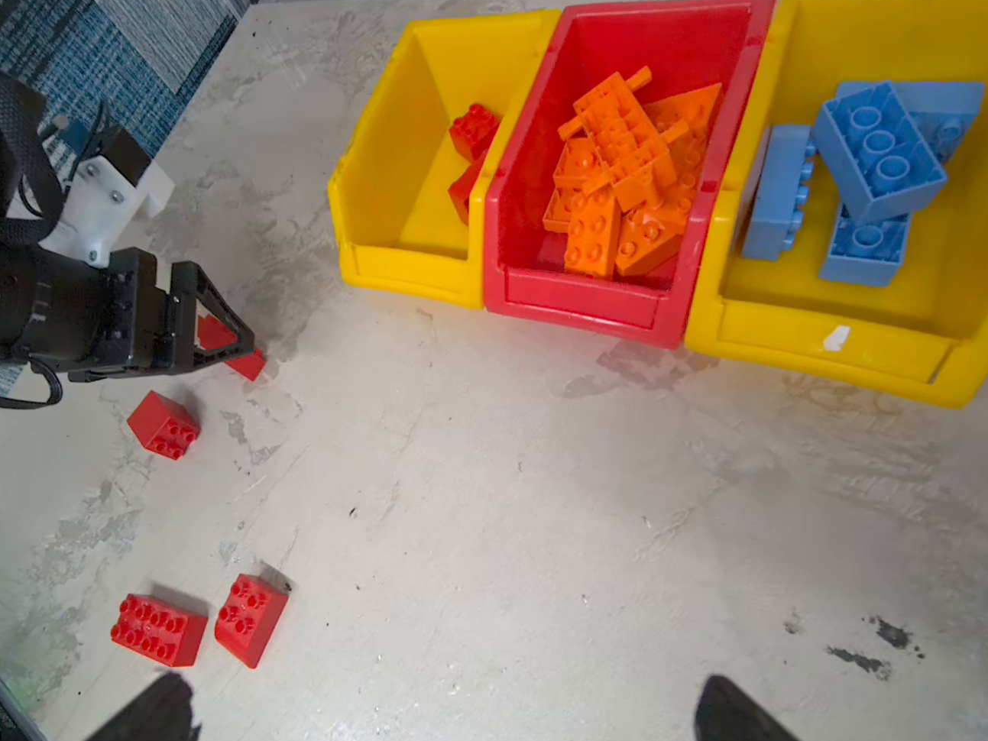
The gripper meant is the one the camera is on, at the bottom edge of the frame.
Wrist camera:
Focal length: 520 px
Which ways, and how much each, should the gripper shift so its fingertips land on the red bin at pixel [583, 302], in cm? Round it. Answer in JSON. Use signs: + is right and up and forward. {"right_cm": 9, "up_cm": 1, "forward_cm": 24}
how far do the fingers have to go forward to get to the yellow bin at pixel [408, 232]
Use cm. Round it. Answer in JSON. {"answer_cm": 38}
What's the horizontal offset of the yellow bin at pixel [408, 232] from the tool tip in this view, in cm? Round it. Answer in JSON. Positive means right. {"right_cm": -2}
